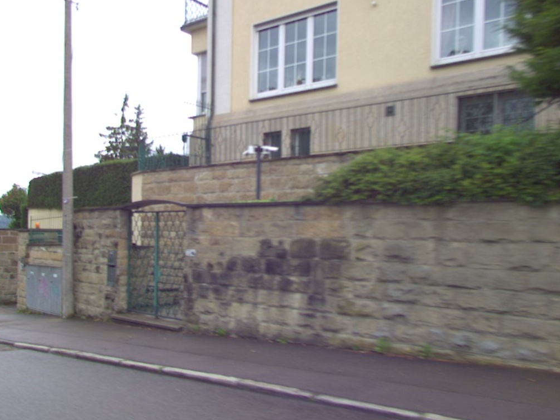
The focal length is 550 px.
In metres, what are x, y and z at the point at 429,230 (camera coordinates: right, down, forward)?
(2.05, 0.29, 7.90)

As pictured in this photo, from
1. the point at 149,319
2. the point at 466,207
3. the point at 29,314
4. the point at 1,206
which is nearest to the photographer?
the point at 466,207

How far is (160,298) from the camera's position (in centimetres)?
1132

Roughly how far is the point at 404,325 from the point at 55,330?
7.23m

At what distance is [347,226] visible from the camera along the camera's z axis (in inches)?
340

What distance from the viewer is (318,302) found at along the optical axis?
874cm

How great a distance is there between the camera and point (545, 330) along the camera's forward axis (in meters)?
6.98

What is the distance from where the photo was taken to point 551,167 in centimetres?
687

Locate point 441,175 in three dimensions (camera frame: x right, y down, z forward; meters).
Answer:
(2.12, -0.44, 7.62)

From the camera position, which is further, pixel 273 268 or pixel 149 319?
pixel 149 319

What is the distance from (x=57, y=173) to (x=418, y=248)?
21551mm

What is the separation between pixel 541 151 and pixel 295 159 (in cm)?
651

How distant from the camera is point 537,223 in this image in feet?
23.4

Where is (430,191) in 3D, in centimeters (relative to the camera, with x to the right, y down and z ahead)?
(200, -22, 772)

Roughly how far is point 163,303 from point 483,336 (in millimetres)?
7974

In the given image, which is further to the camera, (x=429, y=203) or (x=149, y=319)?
(x=149, y=319)

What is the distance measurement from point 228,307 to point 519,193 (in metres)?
5.07

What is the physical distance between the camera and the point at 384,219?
831 centimetres

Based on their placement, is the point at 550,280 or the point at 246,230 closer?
the point at 550,280

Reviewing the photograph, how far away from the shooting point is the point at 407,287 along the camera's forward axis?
798 cm

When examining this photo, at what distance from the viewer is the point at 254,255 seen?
9.60m

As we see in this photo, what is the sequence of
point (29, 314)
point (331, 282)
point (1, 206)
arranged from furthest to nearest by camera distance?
point (1, 206) > point (29, 314) > point (331, 282)

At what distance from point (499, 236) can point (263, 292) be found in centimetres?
382
